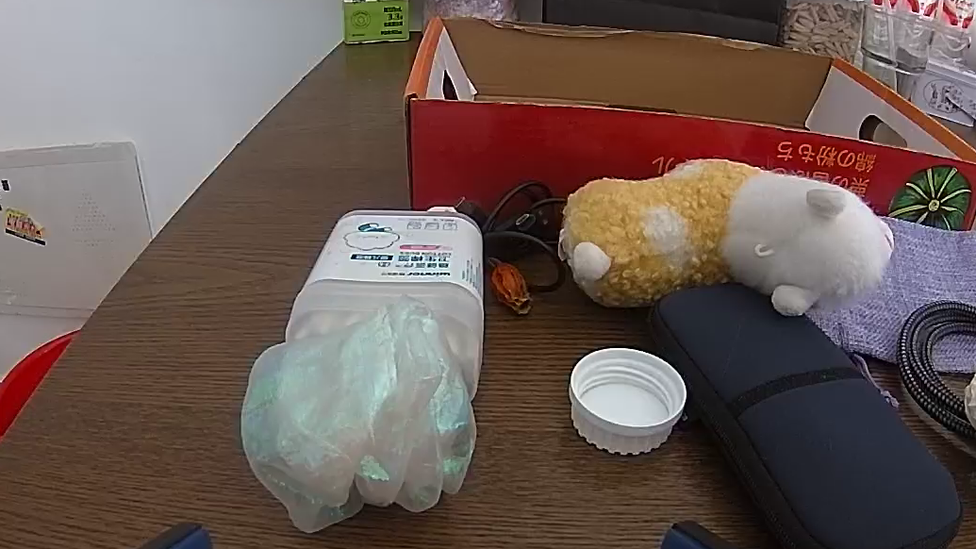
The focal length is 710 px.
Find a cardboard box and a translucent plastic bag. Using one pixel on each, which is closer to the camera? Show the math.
Cardboard box: pixel (650, 125), depth ≈ 31.0 cm
Translucent plastic bag: pixel (356, 415), depth ≈ 18.1 cm
Compare the depths: 18.1 < 31.0
Closer: translucent plastic bag
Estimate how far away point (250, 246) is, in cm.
35.5
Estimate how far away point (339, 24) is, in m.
0.82
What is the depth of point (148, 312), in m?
0.31
